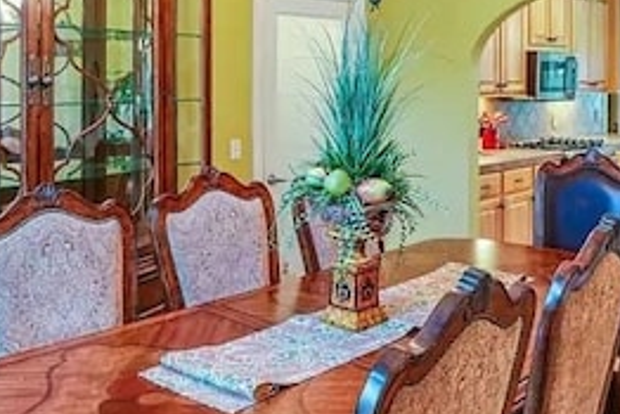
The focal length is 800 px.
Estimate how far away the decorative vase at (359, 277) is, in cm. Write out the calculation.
Edges: (348, 226), (354, 330)
Real size ≈ 28.5 cm
Size in the image = √((354 - 348)² + (330 - 226)²) = 104 px
Distance = focal length · real size / size in the image = 800 · 28.5 / 104 = 219.2 cm
